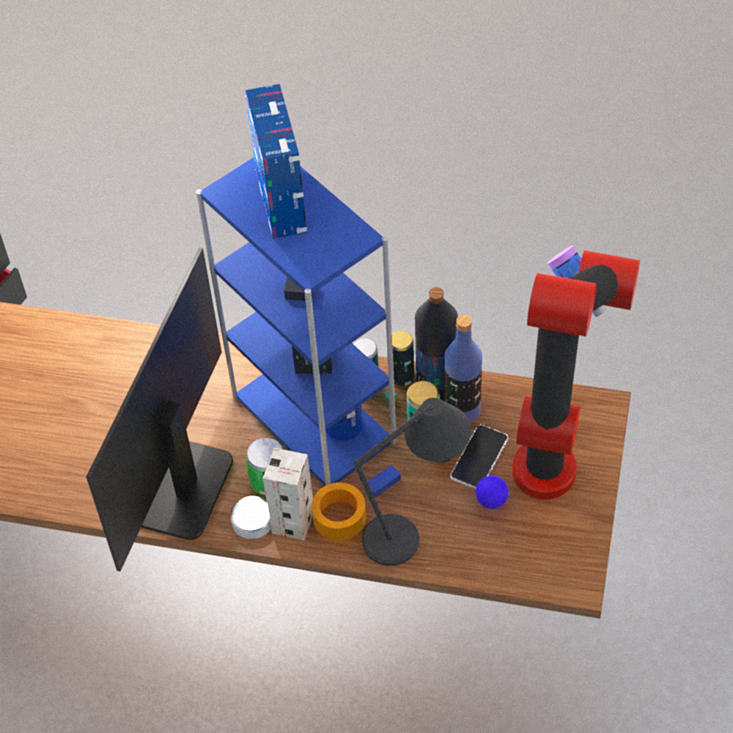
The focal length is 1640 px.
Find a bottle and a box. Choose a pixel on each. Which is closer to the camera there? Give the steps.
Bottle: at (464, 371), depth ≈ 329.1 cm
Box: at (276, 160), depth ≈ 274.8 cm
Depths: 274.8 < 329.1
Closer: box
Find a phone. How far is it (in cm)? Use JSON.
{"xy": [479, 456], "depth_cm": 338.0}
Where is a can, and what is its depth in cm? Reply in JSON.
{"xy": [403, 358], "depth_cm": 341.6}
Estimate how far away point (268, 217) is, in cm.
289.7
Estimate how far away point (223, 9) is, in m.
5.329
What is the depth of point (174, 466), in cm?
324.4
